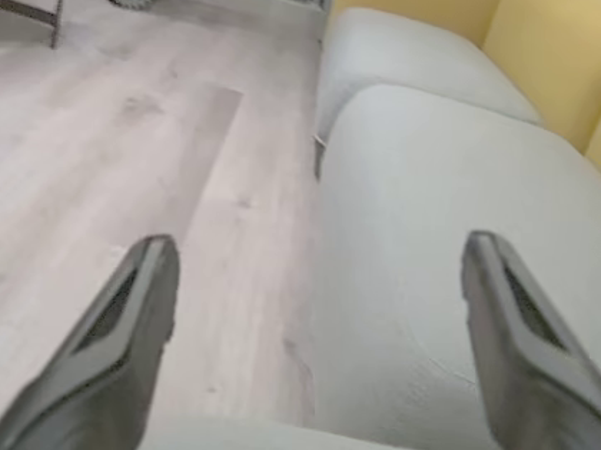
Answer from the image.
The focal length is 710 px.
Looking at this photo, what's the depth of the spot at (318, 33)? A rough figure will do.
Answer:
around 3.5 metres
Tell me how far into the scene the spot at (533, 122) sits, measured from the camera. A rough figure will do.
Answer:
around 1.8 metres
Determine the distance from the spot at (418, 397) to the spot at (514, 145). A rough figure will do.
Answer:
around 0.9 metres
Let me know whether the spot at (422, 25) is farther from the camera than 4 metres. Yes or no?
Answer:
no
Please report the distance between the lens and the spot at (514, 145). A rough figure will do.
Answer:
around 1.4 metres
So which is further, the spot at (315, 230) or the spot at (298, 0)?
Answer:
the spot at (298, 0)
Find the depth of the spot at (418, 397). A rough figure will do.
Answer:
around 0.7 metres
